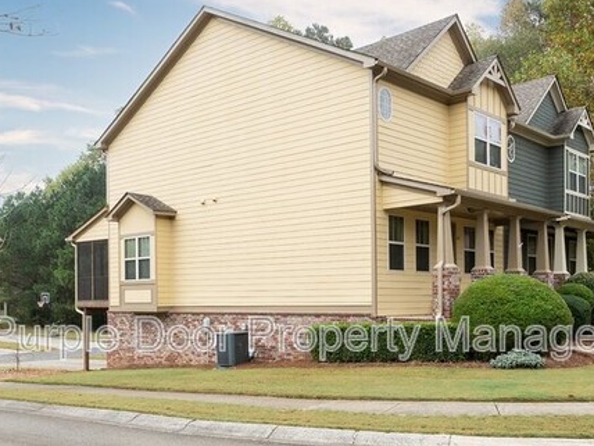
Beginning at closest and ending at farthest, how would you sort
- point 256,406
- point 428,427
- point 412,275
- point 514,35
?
point 428,427 < point 256,406 < point 412,275 < point 514,35

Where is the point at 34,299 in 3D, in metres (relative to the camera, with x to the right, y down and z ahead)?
(-22.18, 6.44, 60.49)

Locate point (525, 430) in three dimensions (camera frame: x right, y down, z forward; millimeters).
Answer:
(3023, 2739, 9044)

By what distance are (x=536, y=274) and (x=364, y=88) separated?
31.4ft

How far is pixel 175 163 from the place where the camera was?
2364 centimetres

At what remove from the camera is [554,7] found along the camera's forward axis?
130 ft

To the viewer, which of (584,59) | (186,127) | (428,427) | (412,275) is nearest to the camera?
(428,427)

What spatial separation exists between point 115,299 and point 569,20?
30.2m

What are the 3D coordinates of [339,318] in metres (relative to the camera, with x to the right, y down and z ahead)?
(1.13, 2.55, 18.48)

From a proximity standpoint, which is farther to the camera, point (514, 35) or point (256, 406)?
point (514, 35)

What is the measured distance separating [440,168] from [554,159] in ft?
28.2

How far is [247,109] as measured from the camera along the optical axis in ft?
70.0

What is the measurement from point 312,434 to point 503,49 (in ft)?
145

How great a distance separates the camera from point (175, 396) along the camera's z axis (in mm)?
14298

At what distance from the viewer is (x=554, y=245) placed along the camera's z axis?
2555cm

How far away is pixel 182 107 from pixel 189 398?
39.9 feet

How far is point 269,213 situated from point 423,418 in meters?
11.2

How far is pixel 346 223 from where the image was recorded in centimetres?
1853

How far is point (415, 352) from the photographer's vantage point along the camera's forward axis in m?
16.7

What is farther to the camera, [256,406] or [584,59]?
[584,59]

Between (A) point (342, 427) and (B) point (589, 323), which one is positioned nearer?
(A) point (342, 427)

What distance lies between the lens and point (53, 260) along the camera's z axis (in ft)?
190

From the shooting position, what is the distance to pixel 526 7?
173 ft
